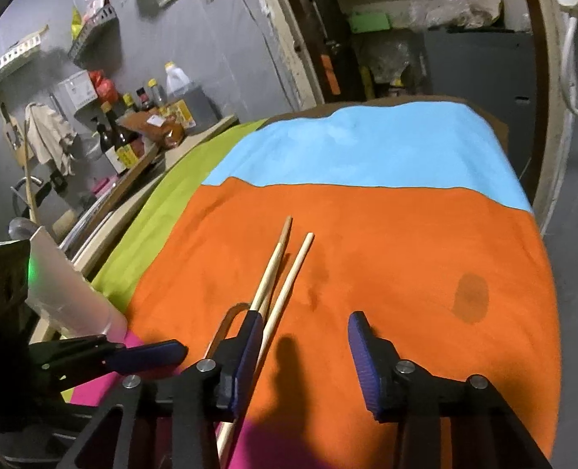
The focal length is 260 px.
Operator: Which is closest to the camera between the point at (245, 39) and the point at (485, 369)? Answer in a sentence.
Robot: The nearer one is the point at (485, 369).
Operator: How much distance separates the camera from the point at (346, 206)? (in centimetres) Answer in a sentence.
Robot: It's 19.8 centimeters away.
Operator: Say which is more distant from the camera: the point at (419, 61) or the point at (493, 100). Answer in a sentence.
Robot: That's the point at (419, 61).
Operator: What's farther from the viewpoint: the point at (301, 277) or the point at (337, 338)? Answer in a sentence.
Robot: It's the point at (301, 277).
